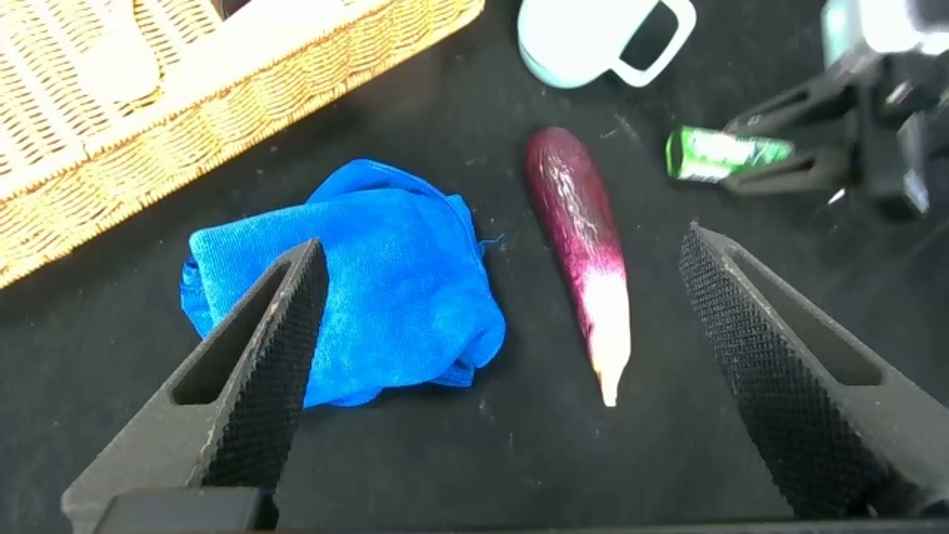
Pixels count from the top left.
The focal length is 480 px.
- the eggplant near (565, 184) len (millimeters): 150
- the eggplant near (565, 184) width across (millimeters): 36
- estimated depth of the blue cloth near (412, 319) (millimeters): 245
